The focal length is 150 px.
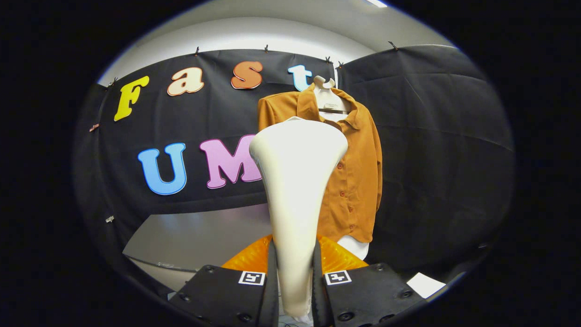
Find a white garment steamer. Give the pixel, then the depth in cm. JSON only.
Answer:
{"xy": [297, 182], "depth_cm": 11.7}

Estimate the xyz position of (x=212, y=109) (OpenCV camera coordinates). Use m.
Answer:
(-0.462, -0.369, 0.774)

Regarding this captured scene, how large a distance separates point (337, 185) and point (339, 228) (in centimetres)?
17.2

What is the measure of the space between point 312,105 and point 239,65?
2.641ft

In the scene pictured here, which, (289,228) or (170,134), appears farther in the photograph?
(170,134)

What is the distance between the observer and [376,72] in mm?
826

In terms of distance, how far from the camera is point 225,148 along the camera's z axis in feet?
2.780

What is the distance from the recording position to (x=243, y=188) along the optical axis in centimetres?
92.1

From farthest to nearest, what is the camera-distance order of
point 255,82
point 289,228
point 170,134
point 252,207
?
1. point 255,82
2. point 170,134
3. point 252,207
4. point 289,228

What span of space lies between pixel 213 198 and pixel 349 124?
86.1 cm

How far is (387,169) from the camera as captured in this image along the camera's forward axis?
875mm

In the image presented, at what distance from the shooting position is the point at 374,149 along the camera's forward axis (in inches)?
19.67

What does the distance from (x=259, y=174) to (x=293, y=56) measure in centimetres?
111.5

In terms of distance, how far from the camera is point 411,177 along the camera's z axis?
72.2cm

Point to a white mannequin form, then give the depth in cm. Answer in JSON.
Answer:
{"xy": [326, 91], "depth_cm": 45.5}

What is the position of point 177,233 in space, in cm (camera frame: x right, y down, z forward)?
(-34.8, 23.9, 31.9)

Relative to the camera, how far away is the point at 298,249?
10.0 cm

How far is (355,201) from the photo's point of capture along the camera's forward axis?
0.475 meters

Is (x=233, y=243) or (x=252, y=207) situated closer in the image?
(x=233, y=243)

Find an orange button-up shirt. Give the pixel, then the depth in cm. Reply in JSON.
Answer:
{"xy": [357, 177], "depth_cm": 48.0}
